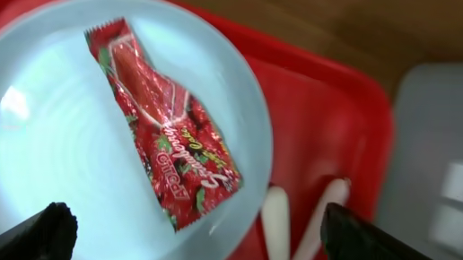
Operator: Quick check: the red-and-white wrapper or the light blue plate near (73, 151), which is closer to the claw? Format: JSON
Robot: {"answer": "red-and-white wrapper"}
